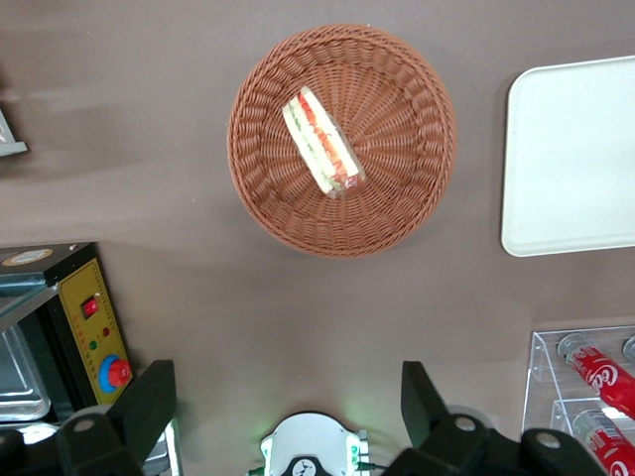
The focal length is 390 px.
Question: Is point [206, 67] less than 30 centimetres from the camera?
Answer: No

